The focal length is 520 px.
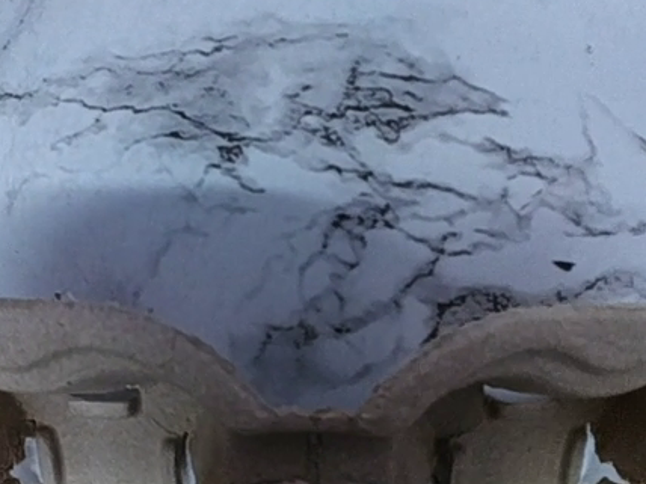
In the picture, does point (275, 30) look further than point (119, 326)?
Yes

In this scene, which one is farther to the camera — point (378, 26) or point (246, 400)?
point (378, 26)

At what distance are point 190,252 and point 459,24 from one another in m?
0.085

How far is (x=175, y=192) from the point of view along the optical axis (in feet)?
0.389

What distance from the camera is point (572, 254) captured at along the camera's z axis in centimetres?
12.3

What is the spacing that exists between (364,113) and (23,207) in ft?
0.288

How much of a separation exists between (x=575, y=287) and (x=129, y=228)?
11.3 cm

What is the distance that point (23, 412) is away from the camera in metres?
0.119

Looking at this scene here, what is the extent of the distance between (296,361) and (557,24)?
0.108 m

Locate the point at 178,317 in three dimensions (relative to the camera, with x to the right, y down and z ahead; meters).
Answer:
(-0.035, 0.018, 0.121)

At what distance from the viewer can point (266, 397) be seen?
0.123 m

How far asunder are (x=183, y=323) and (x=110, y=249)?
0.083ft

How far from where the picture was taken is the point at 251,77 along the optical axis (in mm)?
117

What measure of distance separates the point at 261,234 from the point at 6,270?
0.068 metres

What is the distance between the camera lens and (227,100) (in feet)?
0.385

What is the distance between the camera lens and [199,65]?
4.58 inches

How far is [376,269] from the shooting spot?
122mm

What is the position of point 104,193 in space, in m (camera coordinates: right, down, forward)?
(-0.052, -0.012, 0.118)

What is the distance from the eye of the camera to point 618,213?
123mm

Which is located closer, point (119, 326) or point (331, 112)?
point (119, 326)

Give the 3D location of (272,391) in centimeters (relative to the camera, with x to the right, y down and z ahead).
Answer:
(-1.2, 3.6, 12.3)
